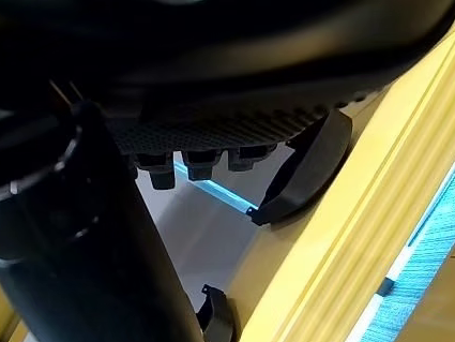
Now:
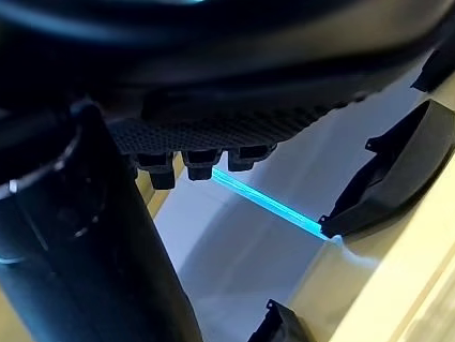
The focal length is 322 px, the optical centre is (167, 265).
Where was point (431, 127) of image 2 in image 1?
[330, 133]
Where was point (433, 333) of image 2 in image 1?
[316, 311]
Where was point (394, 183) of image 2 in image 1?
[301, 181]
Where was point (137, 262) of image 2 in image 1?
on the gripper
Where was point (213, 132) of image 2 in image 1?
on the gripper
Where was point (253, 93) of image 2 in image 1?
on the gripper
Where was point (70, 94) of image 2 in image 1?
on the gripper
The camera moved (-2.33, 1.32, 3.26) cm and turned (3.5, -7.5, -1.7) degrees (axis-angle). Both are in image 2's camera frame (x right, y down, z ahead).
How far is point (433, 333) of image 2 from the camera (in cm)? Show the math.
In image 1: (316, 311)
Lens distortion: small
Without the rotation = (316, 311) rotated by (-3.5, 7.5, 1.7) degrees = (371, 341)
Shift in x = 371 - 433 = -62 px
Pixels from centre = 371 - 167 = 204 px
Depth = (focal length · move right - pixels from centre · move ahead) / shift = (322 · (-2.33) - 204 · 3.26) / (-62) = (-750.26 - 665.04) / (-62) = -1415.3 / (-62) = 22.8 cm
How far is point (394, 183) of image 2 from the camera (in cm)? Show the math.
In image 1: (301, 181)
Lens distortion: small
Without the rotation = (301, 181) rotated by (-3.5, 7.5, 1.7) degrees = (354, 202)
Shift in x = 354 - 394 = -40 px
Pixels from centre = 354 - 167 = 187 px
Depth = (focal length · move right - pixels from centre · move ahead) / shift = (322 · (-2.33) - 187 · 3.26) / (-40) = (-750.26 - 609.62) / (-40) = -1359.88 / (-40) = 34.0 cm
